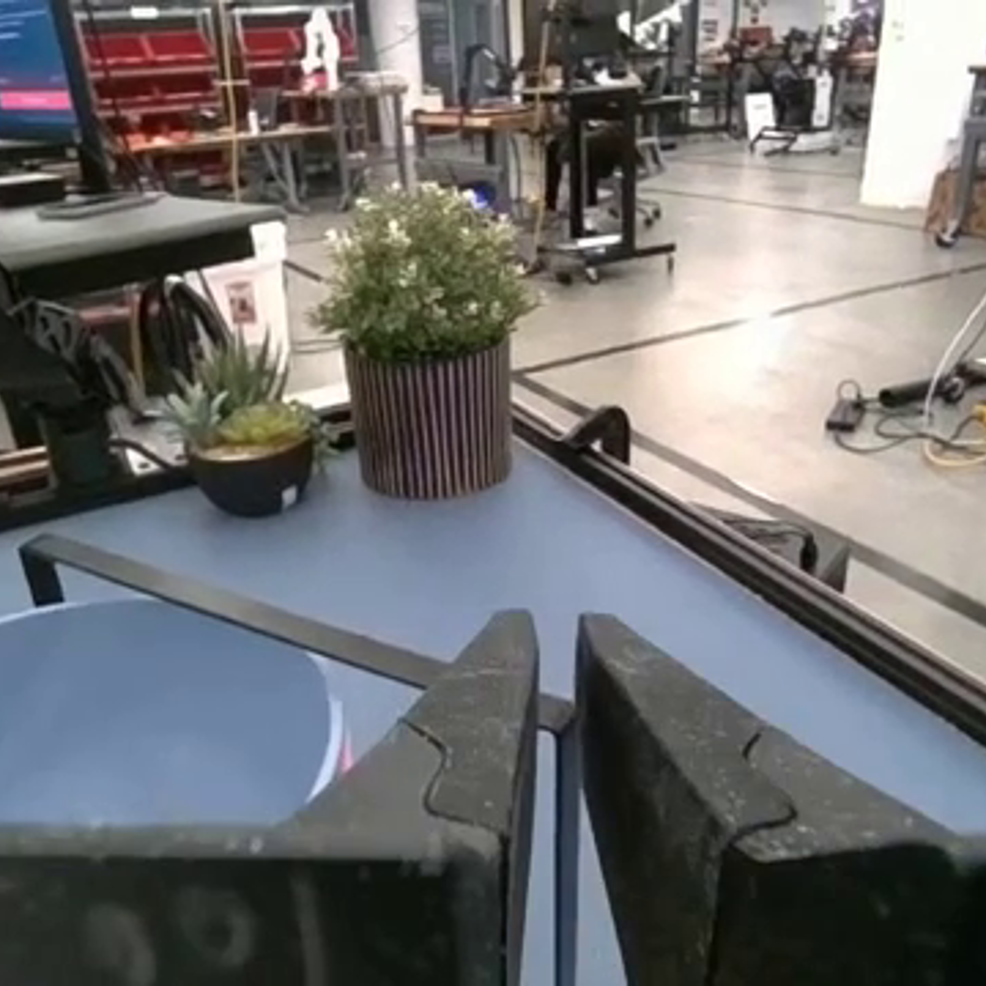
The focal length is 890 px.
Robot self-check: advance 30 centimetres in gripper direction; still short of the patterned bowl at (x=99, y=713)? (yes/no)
No.
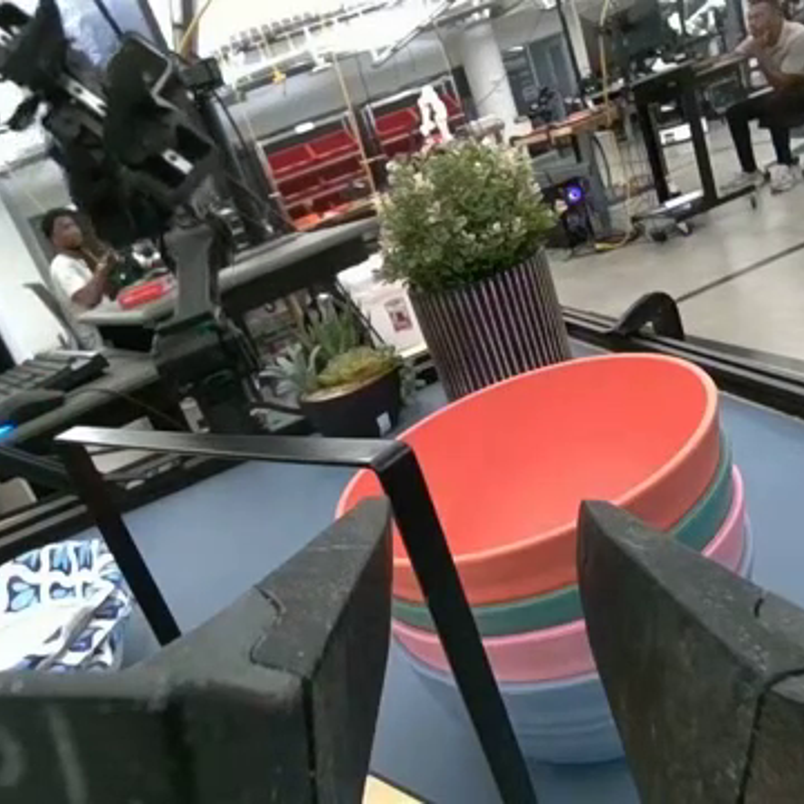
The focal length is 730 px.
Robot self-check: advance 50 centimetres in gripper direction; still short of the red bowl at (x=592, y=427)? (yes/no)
No.
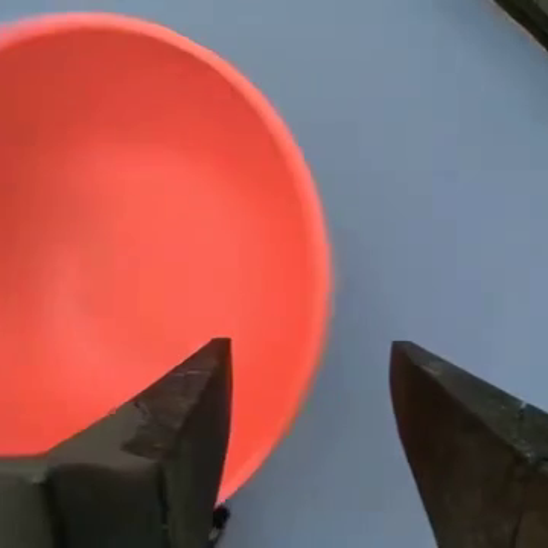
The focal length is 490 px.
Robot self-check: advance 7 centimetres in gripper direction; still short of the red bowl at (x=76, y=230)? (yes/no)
Yes.
